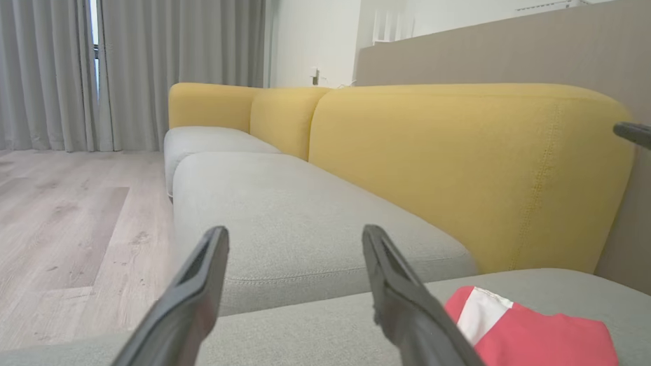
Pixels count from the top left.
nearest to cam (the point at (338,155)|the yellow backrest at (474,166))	The yellow backrest at (474,166).
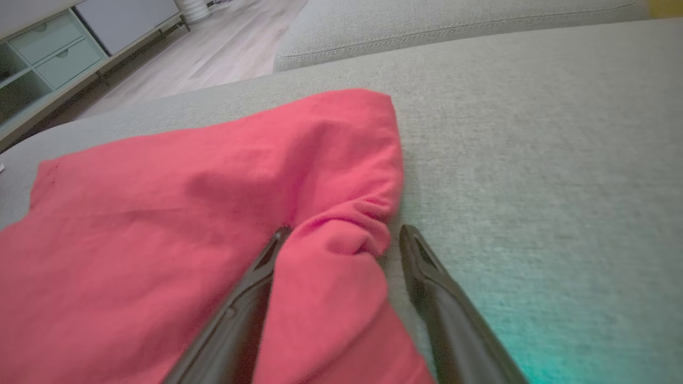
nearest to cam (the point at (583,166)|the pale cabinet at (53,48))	The point at (583,166).
